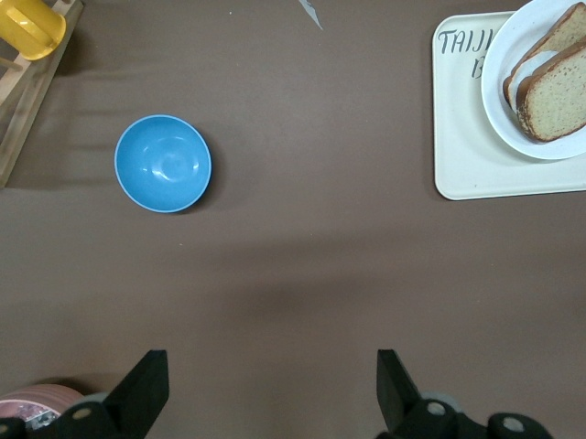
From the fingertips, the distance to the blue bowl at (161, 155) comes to 43.8 cm.
